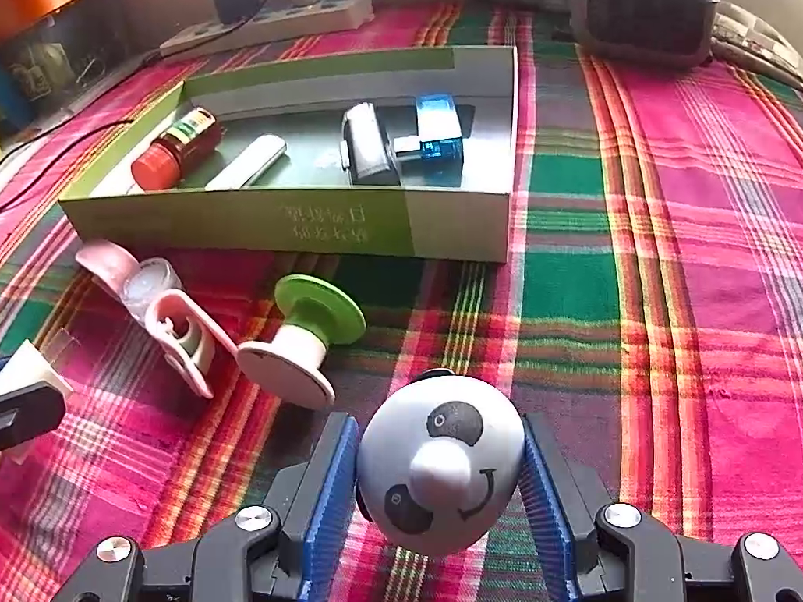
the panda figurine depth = 99 millimetres.
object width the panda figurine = 38 millimetres.
